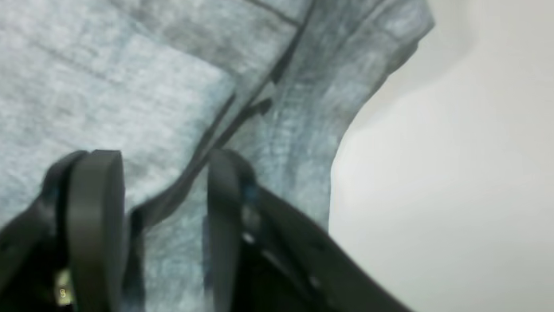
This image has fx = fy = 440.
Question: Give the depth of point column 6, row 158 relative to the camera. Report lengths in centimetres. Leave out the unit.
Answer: 13.8

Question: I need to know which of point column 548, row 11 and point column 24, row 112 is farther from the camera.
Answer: point column 548, row 11

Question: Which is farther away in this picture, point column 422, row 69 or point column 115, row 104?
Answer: point column 422, row 69

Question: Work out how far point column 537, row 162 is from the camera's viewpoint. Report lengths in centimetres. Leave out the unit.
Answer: 18.3

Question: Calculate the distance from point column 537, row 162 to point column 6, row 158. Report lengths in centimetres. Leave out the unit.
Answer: 19.2

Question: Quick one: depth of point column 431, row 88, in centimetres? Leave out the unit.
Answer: 18.3

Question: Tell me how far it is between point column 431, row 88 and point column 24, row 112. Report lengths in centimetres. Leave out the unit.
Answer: 15.0

